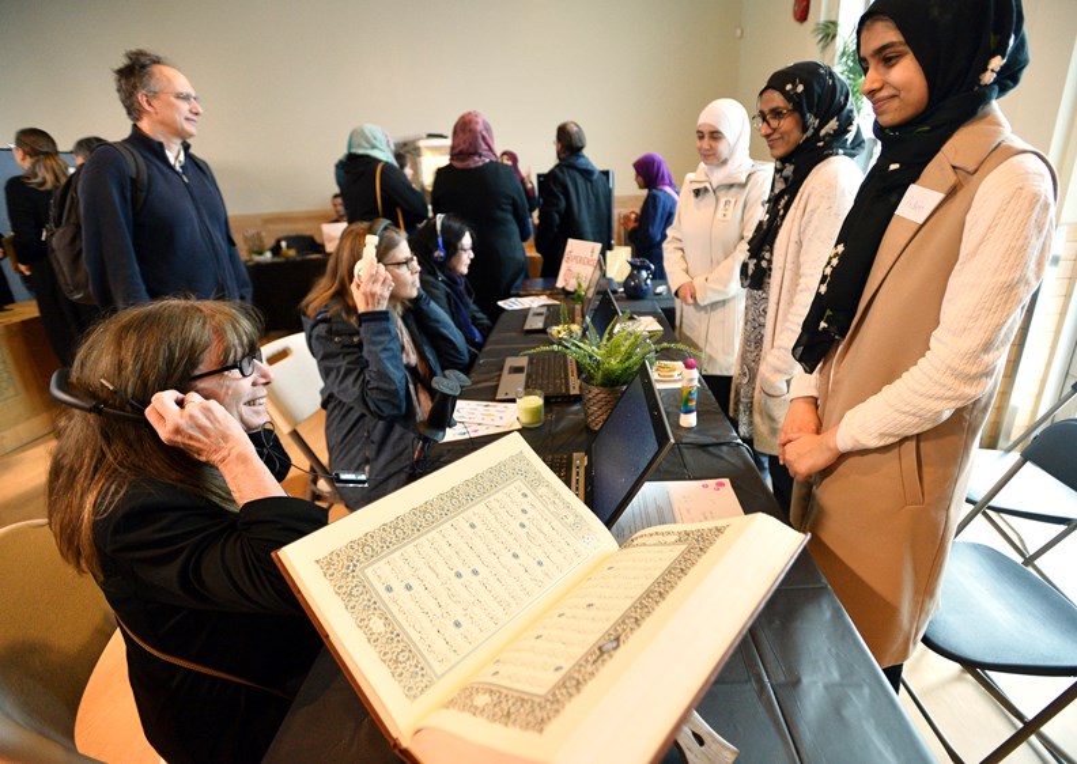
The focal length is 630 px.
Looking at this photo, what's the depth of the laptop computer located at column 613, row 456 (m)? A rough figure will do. The laptop computer located at column 613, row 456 sits about 1.06 m away.
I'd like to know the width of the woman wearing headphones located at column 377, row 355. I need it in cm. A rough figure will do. 41 cm or so.
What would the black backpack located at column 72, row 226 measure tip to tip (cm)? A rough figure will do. Maybe 48 cm.
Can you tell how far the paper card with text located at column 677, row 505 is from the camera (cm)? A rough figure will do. Its depth is about 110 cm.
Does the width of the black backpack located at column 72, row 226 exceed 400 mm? No
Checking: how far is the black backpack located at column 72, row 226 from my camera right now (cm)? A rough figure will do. 198 cm.
